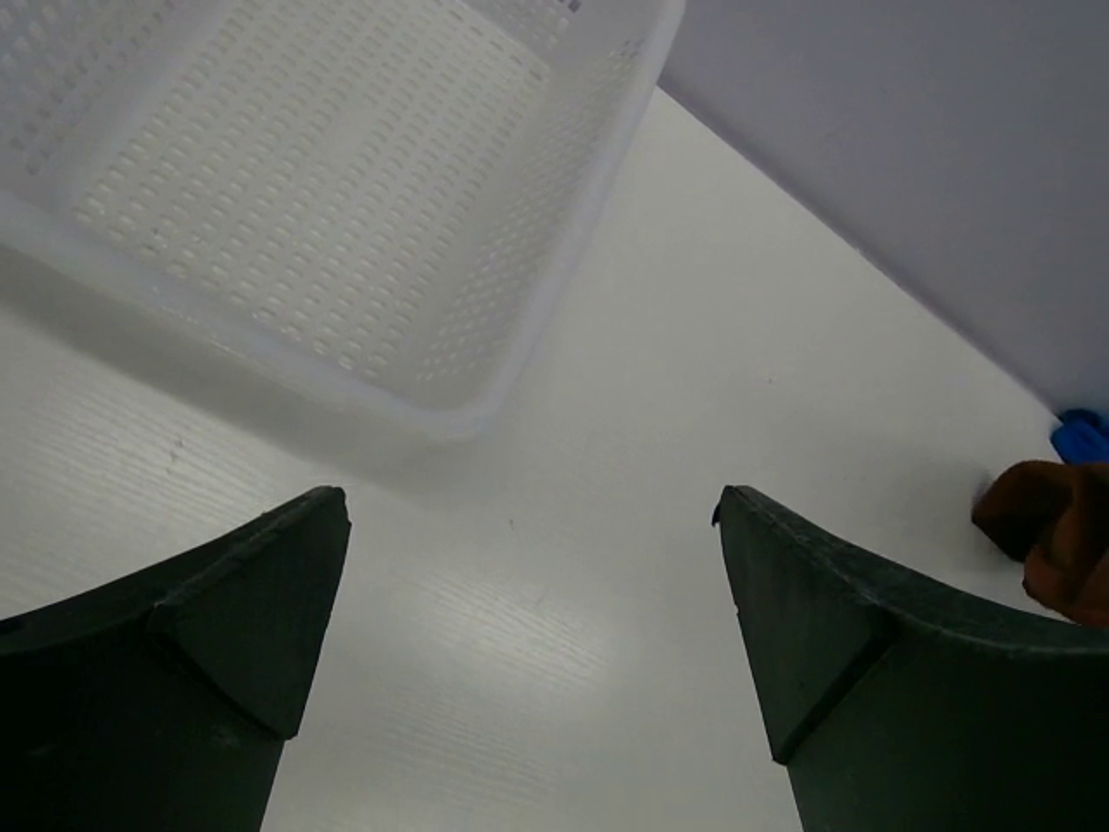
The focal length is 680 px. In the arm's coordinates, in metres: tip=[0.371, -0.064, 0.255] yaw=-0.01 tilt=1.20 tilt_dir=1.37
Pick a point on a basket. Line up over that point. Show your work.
Basket: pixel (349, 191)
Going straight down, the gripper lands at: (343, 565)
Gap right in the image ≈ -0.017 m
Gap up in the image ≈ 0.212 m
Image right, in the arm's axes = (cos(yaw), sin(yaw)) = (cos(-0.01), sin(-0.01)) = (1.000, -0.010)
Image up, in the arm's axes = (-sin(yaw), cos(yaw)) = (0.010, 1.000)
Move = gap right · image right + gap up · image up = -0.017 · (1.000, -0.010) + 0.212 · (0.010, 1.000) = (-0.015, 0.212) m
New position = tip + move = (0.371, -0.064) + (-0.015, 0.212) = (0.356, 0.148) m
Distance to move = √((-0.015)² + 0.212²) = 0.213 m
Lined up already (within 0.02 m)? 0.213 ≥ 0.02, so no
